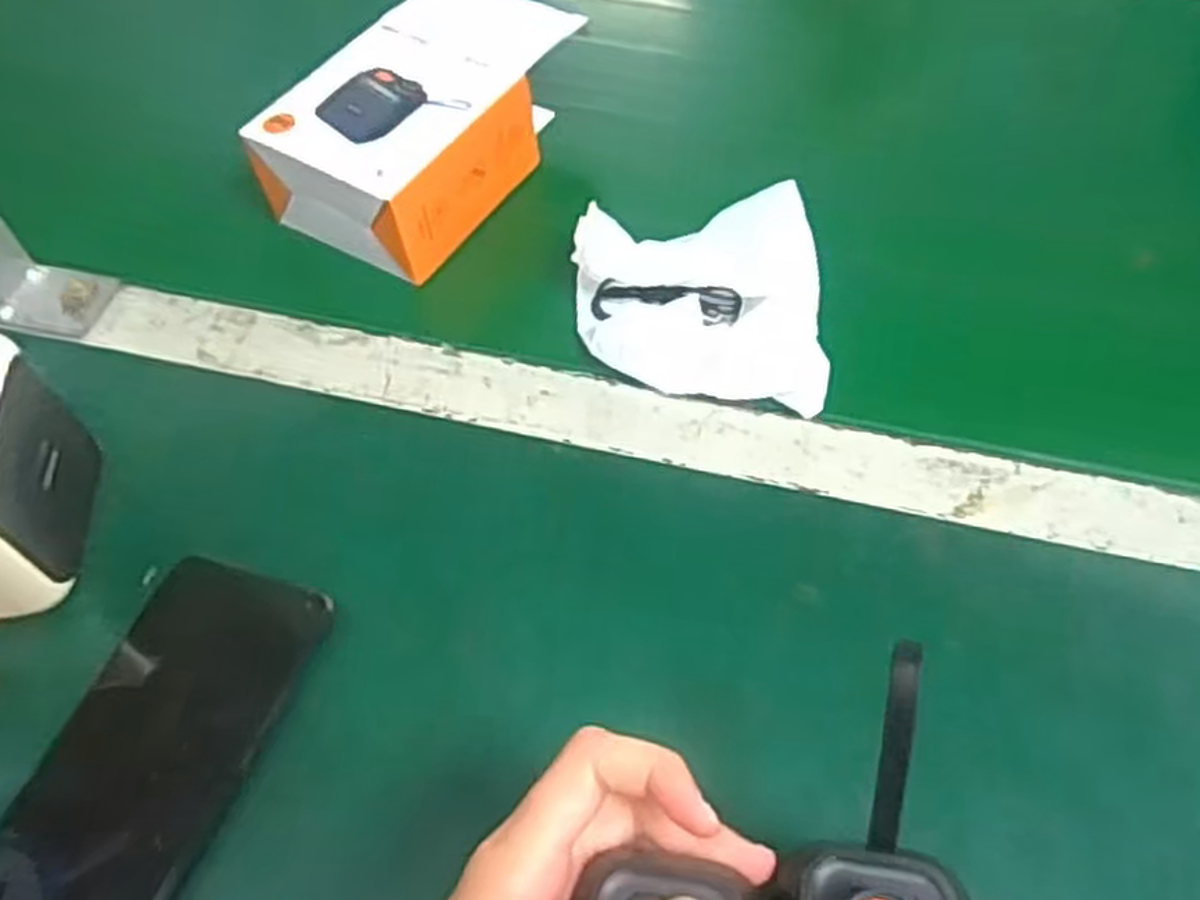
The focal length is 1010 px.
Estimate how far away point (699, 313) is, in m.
0.463
